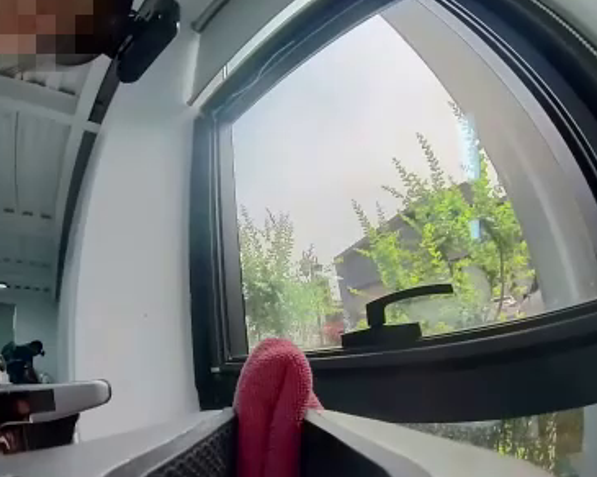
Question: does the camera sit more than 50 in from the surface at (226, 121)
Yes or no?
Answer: no

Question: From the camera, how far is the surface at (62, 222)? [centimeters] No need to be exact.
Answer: 205

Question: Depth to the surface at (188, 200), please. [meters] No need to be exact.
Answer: 0.62

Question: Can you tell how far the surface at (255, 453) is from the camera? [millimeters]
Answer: 74

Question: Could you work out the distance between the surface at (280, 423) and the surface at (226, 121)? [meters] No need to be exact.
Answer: 0.88

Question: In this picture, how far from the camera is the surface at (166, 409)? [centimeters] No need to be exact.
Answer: 35

